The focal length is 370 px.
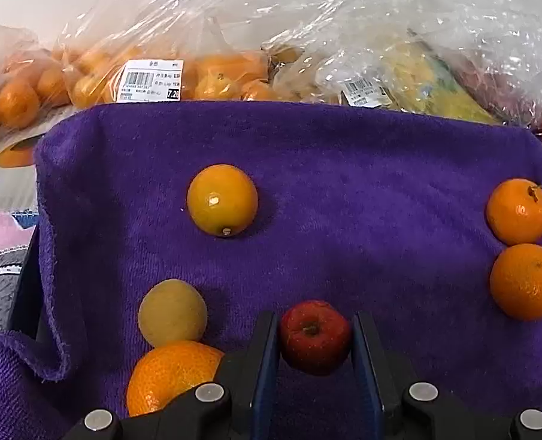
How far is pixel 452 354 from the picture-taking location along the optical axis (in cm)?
14.3

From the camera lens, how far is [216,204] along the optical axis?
0.540ft

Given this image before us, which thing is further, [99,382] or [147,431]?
[99,382]

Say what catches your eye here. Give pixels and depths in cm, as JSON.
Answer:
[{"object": "small red apple", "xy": [315, 336], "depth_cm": 10.6}, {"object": "pale yellow fruit", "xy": [172, 313], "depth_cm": 12.4}, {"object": "big orange", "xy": [168, 376], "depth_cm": 10.0}]

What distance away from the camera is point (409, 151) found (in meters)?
0.236

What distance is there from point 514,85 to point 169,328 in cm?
31.0

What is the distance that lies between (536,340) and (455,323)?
0.051m

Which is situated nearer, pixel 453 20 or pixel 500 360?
pixel 500 360

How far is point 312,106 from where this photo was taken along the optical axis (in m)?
0.220

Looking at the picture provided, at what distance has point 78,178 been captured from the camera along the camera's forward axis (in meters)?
0.166

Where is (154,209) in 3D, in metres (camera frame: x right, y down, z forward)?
(-0.062, -0.006, 0.189)

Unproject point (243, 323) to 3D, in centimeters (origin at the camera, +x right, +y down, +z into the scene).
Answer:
(-1.2, 4.3, 14.9)

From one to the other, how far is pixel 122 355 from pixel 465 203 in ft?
0.712

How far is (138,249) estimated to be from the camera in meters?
0.170

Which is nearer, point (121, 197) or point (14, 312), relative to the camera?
point (14, 312)

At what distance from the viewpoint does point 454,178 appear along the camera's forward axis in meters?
0.235

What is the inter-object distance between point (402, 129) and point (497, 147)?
85mm

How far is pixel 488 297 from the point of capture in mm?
166
